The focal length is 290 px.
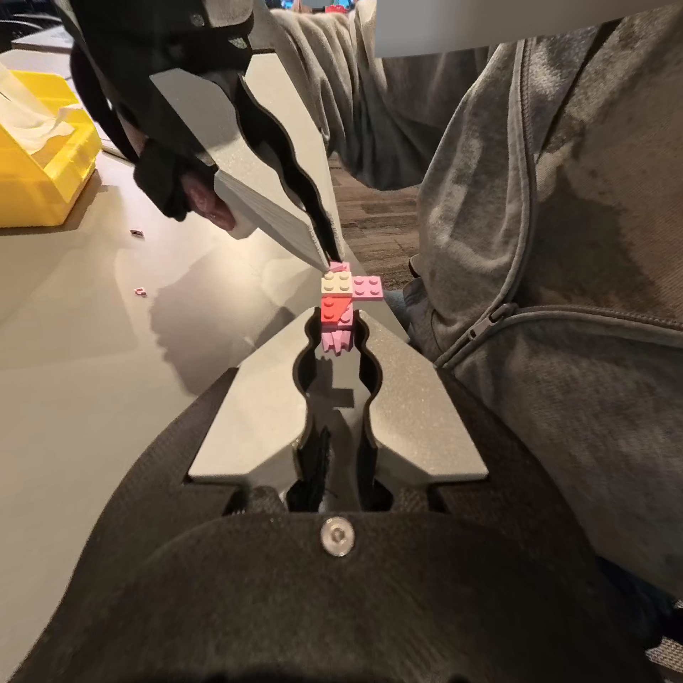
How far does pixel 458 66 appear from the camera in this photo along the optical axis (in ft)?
0.73

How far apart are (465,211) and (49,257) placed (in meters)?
0.38

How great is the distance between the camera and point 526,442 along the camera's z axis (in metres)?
0.17

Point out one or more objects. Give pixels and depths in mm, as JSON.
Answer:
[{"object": "lego assembly", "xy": [338, 306], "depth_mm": 143}, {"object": "table", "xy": [74, 351], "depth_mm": 213}]

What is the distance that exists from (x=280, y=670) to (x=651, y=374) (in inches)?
6.30

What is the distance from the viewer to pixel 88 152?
14.61 inches

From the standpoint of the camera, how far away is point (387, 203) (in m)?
2.12

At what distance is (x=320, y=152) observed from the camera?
0.14 metres

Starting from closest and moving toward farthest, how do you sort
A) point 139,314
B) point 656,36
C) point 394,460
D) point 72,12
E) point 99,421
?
point 394,460 < point 72,12 < point 656,36 < point 99,421 < point 139,314

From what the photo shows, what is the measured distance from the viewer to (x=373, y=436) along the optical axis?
0.07 m

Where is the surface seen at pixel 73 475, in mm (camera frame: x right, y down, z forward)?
(-149, 75, 160)

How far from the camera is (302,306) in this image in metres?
0.28

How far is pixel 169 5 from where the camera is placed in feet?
0.38

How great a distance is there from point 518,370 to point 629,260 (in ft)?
0.23

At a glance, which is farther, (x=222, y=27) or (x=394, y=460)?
(x=222, y=27)

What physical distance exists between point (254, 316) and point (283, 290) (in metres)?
0.04

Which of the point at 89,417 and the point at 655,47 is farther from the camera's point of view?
the point at 89,417

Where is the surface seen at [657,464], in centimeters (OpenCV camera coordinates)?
(12.7, 5.0, 11.5)
